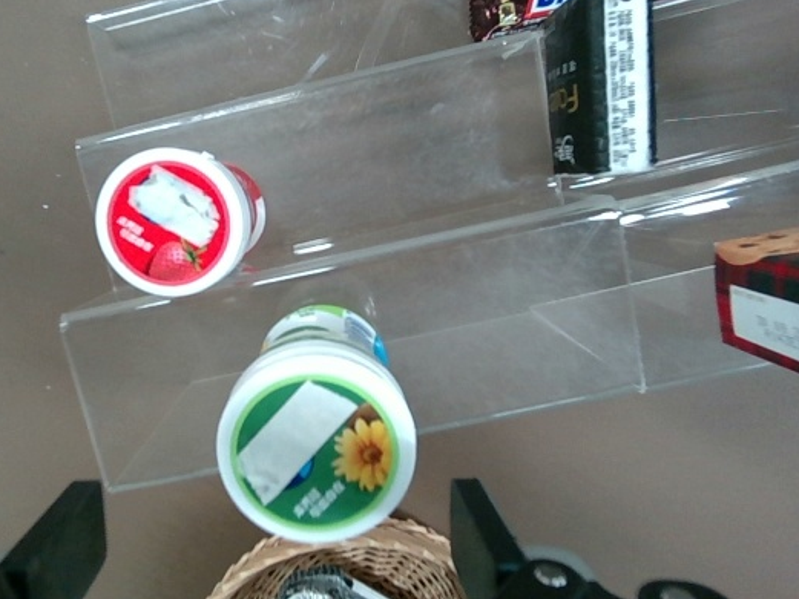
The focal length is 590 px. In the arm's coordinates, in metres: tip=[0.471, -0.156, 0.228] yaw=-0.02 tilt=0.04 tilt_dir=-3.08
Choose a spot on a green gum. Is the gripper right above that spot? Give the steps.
Green gum: at (312, 441)
Going straight down, the gripper lands at: (281, 478)
Gap right in the picture ≈ 0.008 m
Gap up in the picture ≈ 0.010 m
Picture right, in the arm's axes = (cos(yaw), sin(yaw)) = (cos(-0.02), sin(-0.02)) = (1.000, -0.020)
Picture up, in the arm's axes = (-sin(yaw), cos(yaw)) = (0.020, 1.000)
Move = gap right × picture right + gap up × picture up = 0.008 × (1.000, -0.020) + 0.010 × (0.020, 1.000) = (0.008, 0.010) m
New position = tip + move = (0.471, -0.156) + (0.008, 0.010) = (0.479, -0.146) m
Length of the move = √(0.008² + 0.010²) = 0.013 m
Lined up (within 0.02 m)? 0.013 < 0.02, so yes
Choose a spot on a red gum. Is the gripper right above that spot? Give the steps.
Red gum: at (169, 218)
Going straight down, the gripper lands at: (281, 478)
Gap right in the picture ≈ -0.044 m
Gap up in the picture ≈ 0.069 m
Picture right, in the arm's axes = (cos(yaw), sin(yaw)) = (cos(-0.02), sin(-0.02)) = (1.000, -0.020)
Picture up, in the arm's axes = (-sin(yaw), cos(yaw)) = (0.020, 1.000)
Move = gap right × picture right + gap up × picture up = -0.044 × (1.000, -0.020) + 0.069 × (0.020, 1.000) = (-0.043, 0.070) m
New position = tip + move = (0.471, -0.156) + (-0.043, 0.070) = (0.428, -0.086) m
Length of the move = √((-0.043)² + 0.070²) = 0.082 m
Lined up (within 0.02 m)? 0.082 ≥ 0.02, so no
